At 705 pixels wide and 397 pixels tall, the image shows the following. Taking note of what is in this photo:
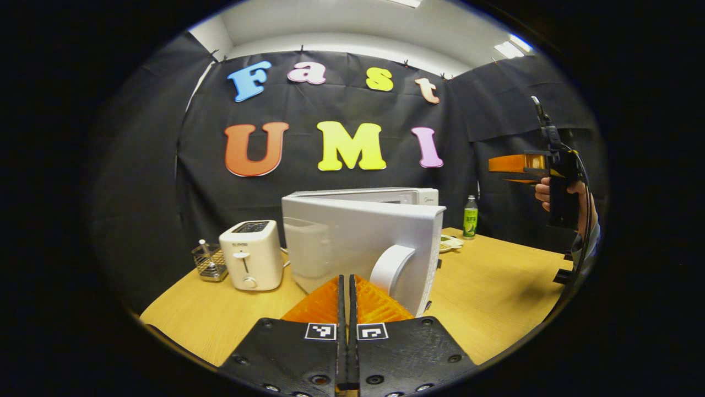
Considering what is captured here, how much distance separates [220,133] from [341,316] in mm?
980

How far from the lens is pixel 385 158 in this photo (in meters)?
0.93

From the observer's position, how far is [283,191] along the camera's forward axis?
0.78m

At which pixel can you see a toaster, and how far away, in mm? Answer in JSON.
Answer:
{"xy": [251, 253], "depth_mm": 316}

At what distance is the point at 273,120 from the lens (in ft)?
2.46

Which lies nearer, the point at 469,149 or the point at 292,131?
the point at 292,131

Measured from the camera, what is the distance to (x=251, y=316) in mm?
232

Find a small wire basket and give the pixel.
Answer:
[209,262]

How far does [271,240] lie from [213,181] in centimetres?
57.5

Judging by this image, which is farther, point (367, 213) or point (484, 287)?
point (484, 287)

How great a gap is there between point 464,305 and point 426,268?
0.29 meters

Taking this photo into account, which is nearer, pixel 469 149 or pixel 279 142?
pixel 279 142

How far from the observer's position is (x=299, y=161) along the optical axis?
0.80 m

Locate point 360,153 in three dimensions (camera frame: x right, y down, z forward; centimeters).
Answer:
(5.0, -28.0, 89.5)

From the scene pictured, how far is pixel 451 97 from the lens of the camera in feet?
3.46

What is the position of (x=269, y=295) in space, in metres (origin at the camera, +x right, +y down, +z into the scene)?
(-0.188, 0.249, 0.319)

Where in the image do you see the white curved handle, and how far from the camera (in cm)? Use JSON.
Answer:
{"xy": [390, 267], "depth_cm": 12.8}

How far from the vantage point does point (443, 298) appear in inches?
11.72

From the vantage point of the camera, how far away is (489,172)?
37.97 inches

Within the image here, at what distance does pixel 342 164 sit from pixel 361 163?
103 millimetres
